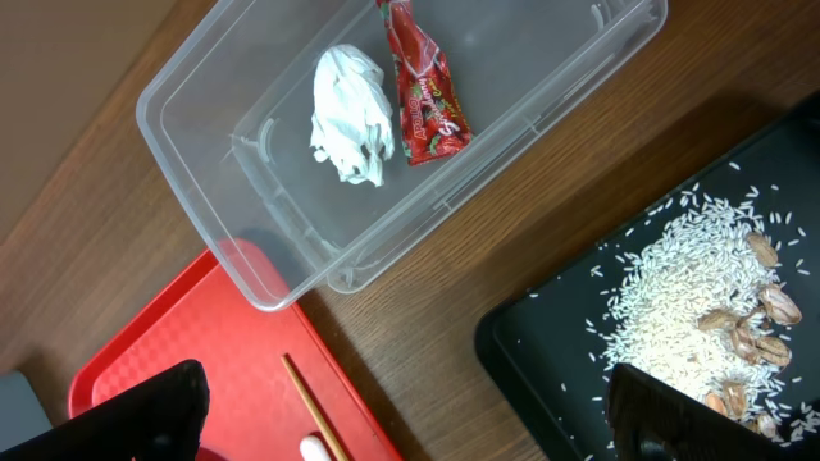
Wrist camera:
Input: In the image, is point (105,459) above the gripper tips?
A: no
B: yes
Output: A
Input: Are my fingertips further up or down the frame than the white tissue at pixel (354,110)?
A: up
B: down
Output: B
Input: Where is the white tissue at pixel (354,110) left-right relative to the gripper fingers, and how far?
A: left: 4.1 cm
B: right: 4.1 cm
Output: A
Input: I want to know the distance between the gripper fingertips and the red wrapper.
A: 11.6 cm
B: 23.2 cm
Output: B
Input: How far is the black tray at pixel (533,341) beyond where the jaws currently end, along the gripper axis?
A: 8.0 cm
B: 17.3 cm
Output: B
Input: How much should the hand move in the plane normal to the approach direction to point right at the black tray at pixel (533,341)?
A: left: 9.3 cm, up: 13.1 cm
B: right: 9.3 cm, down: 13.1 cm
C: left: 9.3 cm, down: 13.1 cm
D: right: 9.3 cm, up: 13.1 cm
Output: B
